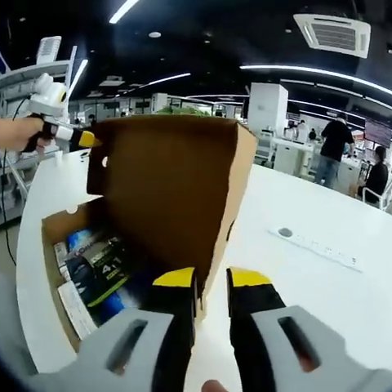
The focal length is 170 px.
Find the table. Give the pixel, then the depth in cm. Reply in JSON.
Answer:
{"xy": [341, 294], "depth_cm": 19.7}

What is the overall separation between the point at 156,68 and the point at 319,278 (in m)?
5.565

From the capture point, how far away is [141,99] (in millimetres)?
5790

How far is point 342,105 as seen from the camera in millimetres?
3709

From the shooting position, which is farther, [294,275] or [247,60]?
[247,60]

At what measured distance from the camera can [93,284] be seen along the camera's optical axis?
6.92 inches

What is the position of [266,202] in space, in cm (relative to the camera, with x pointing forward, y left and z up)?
(55.0, -23.9, -2.1)

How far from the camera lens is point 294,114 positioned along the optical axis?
5182 mm

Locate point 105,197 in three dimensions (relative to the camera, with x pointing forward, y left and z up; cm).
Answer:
(32.2, 18.7, -0.3)

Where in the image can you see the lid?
[168, 188]

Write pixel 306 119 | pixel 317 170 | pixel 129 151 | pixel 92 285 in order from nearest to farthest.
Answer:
pixel 92 285 → pixel 129 151 → pixel 317 170 → pixel 306 119

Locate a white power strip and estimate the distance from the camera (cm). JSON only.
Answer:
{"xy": [315, 245], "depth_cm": 34.0}

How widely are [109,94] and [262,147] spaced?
586.5cm

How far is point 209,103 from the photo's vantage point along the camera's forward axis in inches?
223.46

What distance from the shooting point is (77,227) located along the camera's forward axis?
29.6 cm

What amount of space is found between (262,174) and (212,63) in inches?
168.37

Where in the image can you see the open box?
(59, 269)

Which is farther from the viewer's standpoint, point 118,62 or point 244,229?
point 118,62

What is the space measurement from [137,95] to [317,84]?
249.44 inches

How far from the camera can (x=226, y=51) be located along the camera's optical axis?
2722mm

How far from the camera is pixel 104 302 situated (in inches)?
6.03
